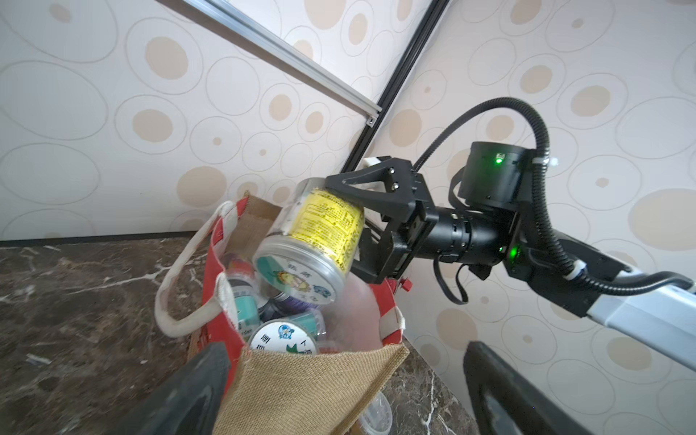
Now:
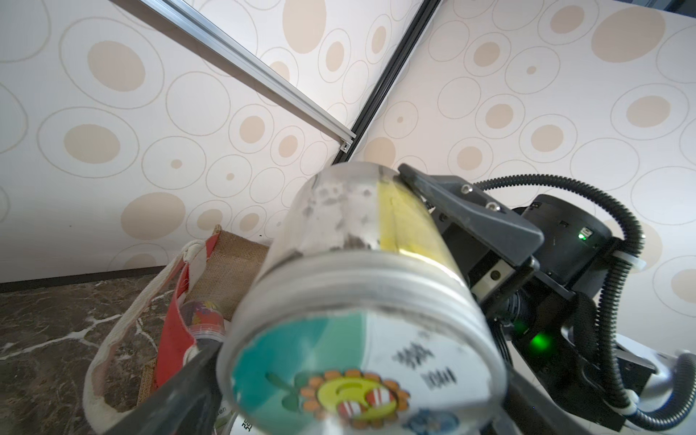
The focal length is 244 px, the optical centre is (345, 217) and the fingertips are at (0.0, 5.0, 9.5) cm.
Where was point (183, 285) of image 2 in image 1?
[219, 235]
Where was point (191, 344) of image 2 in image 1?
[222, 271]
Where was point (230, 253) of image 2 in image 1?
[258, 214]
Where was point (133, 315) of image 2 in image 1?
[184, 257]
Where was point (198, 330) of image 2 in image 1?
[233, 273]
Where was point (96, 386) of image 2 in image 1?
[162, 304]
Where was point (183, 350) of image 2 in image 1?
[216, 275]
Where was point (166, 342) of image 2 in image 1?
[207, 275]
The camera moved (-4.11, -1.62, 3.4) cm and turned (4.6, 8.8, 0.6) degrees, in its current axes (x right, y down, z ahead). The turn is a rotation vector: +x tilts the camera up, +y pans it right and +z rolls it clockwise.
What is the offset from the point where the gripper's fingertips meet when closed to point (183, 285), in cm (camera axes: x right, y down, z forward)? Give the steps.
In image 1: (219, 235)
Lens distortion: small, but non-square pixels can throw off triangulation
Depth by eye ≈ 23.3 cm
Right of the camera ≈ -15.4 cm
Down from the camera ≈ 6.2 cm
Offset = (right, down, depth) − fingertips = (-15.4, 6.2, 23.3) − (0.0, 5.0, 9.5) = (-15.4, 1.2, 13.8) cm
Between the fingers? no
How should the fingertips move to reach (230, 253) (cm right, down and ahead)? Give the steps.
In image 1: (258, 214)
Lens distortion: small, but non-square pixels can throw off triangulation
Depth by eye ≈ 31.8 cm
Right of the camera ≈ -15.0 cm
Down from the camera ≈ 4.4 cm
Offset = (right, down, depth) − fingertips = (-15.0, 4.4, 31.8) − (0.0, 5.0, 9.5) = (-15.0, -0.6, 22.3) cm
Between the fingers? no
